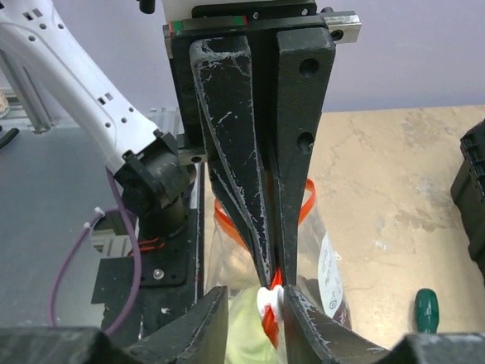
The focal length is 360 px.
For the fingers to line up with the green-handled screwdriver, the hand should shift 200 millimetres to the right.
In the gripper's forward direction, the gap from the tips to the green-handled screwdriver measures 149 millimetres.
